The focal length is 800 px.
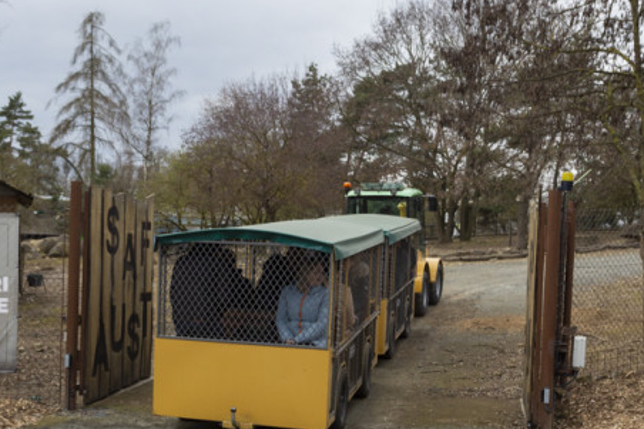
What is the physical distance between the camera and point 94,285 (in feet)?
27.9

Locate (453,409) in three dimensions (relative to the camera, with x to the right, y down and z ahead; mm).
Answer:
(1476, 2198, 9045)

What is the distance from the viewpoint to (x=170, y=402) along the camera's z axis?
739cm

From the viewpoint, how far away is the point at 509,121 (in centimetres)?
1301

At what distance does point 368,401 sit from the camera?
947 cm

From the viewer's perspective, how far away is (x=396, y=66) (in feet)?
117

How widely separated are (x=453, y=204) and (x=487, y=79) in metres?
24.0

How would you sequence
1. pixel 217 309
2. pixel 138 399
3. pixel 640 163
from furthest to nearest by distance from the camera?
pixel 640 163, pixel 138 399, pixel 217 309

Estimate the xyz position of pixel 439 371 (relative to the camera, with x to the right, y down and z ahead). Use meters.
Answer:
(1.65, 2.22, 11.39)

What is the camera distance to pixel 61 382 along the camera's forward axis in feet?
29.2

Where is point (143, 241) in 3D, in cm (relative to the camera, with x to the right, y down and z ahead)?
(-224, 34, 988)

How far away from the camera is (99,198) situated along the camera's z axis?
8.56 meters

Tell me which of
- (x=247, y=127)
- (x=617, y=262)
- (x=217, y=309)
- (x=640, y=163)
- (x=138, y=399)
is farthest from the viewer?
(x=247, y=127)

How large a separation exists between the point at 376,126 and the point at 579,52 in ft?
80.4

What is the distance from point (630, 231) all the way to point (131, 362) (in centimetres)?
1227

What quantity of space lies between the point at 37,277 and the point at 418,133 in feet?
75.0

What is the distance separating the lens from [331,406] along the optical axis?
292 inches

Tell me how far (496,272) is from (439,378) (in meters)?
15.2

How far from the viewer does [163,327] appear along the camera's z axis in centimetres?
750

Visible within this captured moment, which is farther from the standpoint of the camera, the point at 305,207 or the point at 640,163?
the point at 305,207

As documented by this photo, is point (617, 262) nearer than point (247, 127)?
Yes

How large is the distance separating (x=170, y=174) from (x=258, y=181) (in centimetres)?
658

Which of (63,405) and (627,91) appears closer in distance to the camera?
(63,405)
